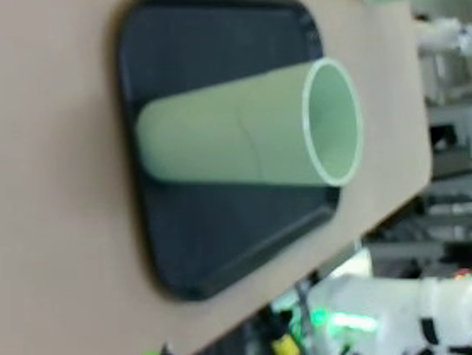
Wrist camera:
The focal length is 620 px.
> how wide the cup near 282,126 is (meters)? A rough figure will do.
Approximately 0.07 meters.
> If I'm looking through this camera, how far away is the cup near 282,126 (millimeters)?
Maybe 390 millimeters.
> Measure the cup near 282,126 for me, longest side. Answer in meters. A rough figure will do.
Best guess, 0.17 meters.
